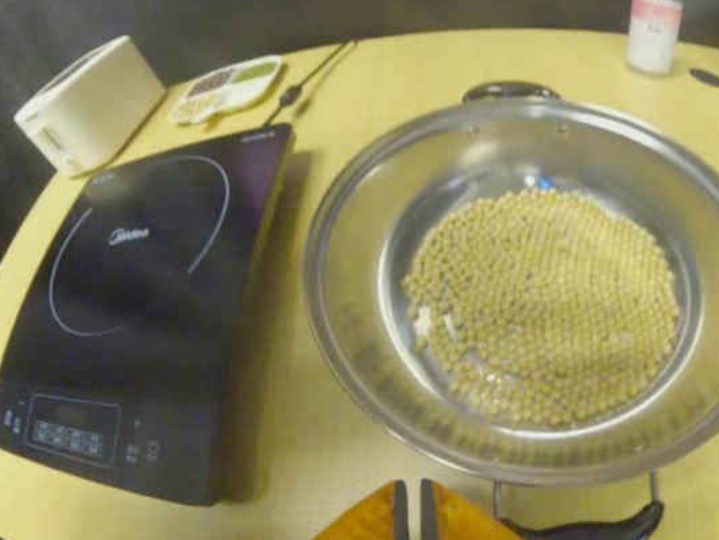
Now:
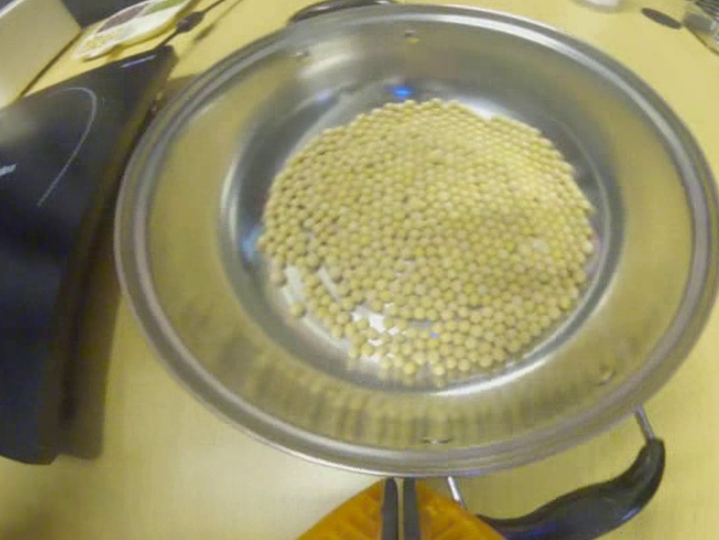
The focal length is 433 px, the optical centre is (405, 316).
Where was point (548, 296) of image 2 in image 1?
[645, 352]
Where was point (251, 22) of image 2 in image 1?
[347, 98]
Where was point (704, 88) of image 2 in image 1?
out of view
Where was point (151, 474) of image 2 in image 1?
[303, 513]
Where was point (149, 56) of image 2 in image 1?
[267, 132]
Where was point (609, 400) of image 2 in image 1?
[701, 428]
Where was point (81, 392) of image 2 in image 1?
[227, 441]
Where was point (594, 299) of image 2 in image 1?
[681, 352]
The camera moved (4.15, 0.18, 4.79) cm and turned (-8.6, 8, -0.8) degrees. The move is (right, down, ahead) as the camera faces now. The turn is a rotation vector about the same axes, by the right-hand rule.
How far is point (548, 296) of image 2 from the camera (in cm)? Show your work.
Match in image 1: (645, 352)
Lens distortion: too large to triangulate
Estimated depth ~ 20.7 cm
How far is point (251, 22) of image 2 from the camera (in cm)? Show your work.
Match in image 1: (347, 98)
Lens distortion: too large to triangulate
Estimated depth ~ 34.8 cm
